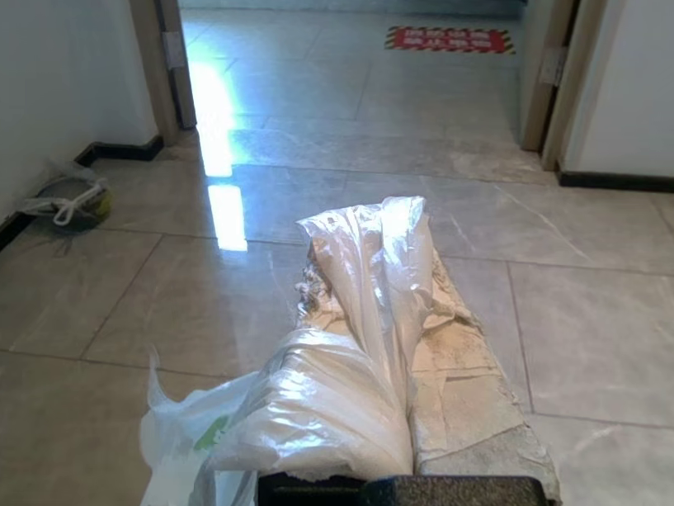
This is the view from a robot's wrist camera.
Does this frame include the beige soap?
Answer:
Nope.
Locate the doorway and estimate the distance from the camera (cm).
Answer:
351,62, 237 cm
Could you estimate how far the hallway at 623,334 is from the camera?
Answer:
The scene depth at the hallway at 623,334 is 105 cm.
